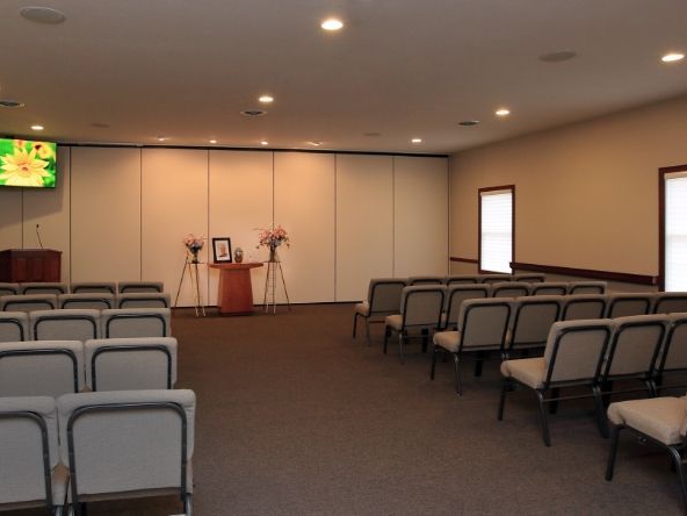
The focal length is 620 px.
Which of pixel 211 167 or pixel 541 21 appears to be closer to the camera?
pixel 541 21

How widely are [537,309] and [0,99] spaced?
6.75m

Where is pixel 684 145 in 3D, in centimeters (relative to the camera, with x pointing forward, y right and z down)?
(722, 400, -131)

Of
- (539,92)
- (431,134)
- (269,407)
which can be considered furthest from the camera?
(431,134)

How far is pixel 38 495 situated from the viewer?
2557 mm

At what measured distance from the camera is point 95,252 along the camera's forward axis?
11.7 metres

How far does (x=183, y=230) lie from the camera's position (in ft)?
39.4

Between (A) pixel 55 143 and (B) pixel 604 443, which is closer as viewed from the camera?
(B) pixel 604 443

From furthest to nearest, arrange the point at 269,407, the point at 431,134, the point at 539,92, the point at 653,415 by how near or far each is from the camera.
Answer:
the point at 431,134 → the point at 539,92 → the point at 269,407 → the point at 653,415

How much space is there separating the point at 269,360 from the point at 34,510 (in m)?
3.98

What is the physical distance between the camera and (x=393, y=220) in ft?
43.2

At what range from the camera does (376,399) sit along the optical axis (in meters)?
5.55

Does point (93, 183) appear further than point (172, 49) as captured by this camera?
Yes

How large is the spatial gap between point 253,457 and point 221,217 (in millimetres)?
8501

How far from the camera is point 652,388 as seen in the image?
4.60m

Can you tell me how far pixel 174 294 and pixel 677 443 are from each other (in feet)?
32.9

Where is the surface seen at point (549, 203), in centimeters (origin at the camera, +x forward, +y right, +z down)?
(986, 328, -86)

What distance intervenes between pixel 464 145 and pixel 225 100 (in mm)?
5709

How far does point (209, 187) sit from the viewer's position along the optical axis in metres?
12.1

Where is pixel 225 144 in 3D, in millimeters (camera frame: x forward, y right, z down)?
(11786, -2206, -2123)

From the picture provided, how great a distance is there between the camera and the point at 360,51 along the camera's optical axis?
5529mm

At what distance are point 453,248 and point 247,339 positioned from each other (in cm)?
607

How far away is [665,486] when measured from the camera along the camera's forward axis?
3610 mm
